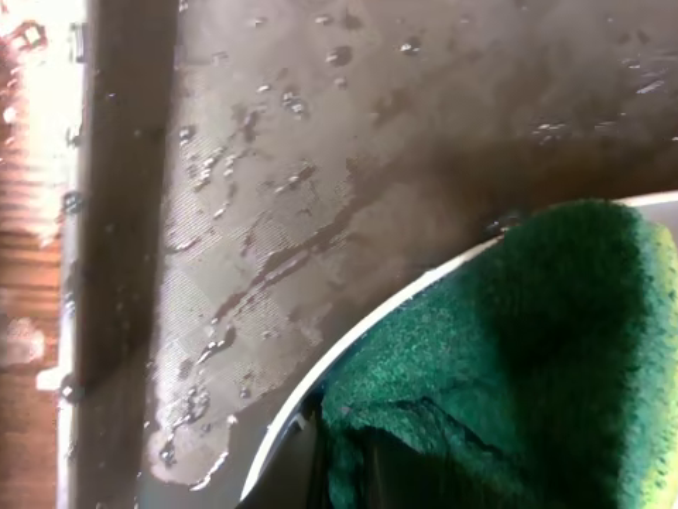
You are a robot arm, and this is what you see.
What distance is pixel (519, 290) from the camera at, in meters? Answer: 0.094 meters.
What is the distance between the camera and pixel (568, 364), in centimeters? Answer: Approximately 9.6 centimeters.
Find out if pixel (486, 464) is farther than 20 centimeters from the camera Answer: No.
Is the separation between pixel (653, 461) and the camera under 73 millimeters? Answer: No.
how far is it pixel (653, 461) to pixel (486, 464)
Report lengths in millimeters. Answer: 37 millimeters or so.
